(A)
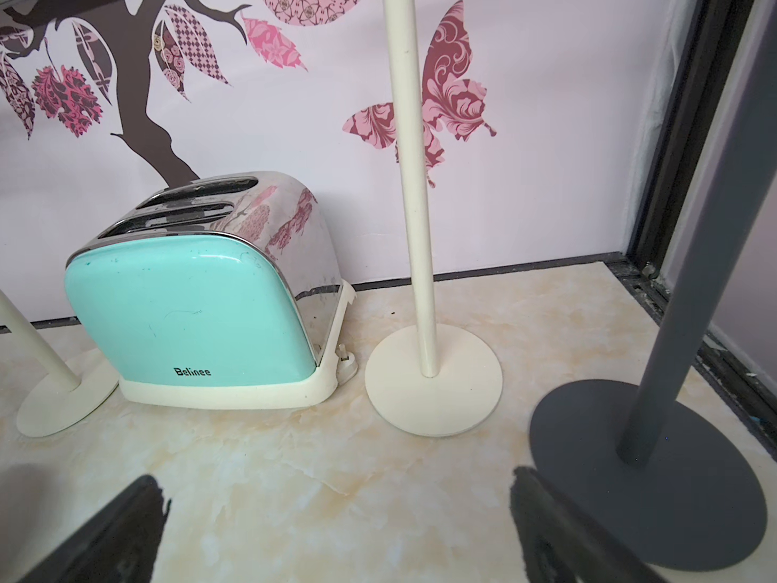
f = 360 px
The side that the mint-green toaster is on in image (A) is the left.
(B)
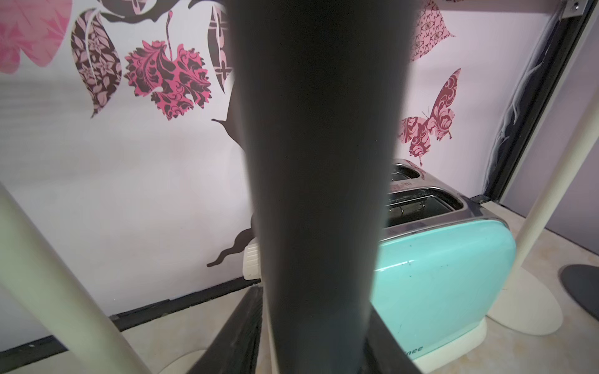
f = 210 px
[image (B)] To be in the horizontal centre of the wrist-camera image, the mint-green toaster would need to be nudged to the left.
